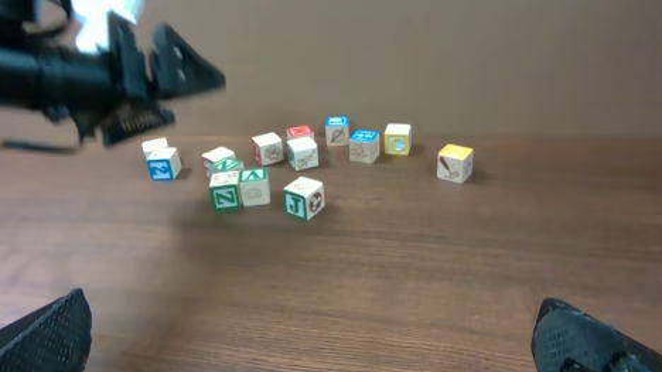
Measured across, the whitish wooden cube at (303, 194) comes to 0.04 m.
